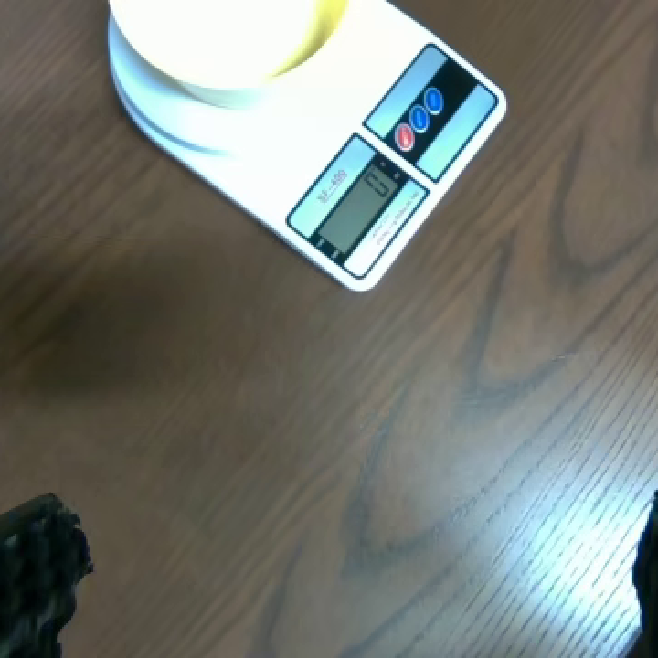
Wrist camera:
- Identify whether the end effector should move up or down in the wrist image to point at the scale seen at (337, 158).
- up
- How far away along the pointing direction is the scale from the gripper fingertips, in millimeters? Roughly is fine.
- about 277 millimetres
